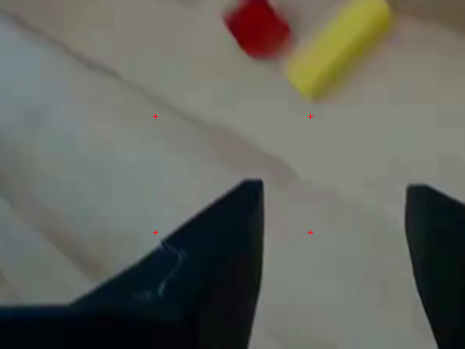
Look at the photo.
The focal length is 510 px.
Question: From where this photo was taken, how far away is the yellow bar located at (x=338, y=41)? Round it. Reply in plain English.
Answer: From where the picture was taken, the yellow bar located at (x=338, y=41) is about 30cm away.

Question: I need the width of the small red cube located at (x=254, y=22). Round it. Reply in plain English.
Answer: The small red cube located at (x=254, y=22) measures 4cm across.

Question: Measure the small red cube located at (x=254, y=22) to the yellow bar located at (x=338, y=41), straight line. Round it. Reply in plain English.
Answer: The vector from the small red cube located at (x=254, y=22) to the yellow bar located at (x=338, y=41) has a length of 6cm.

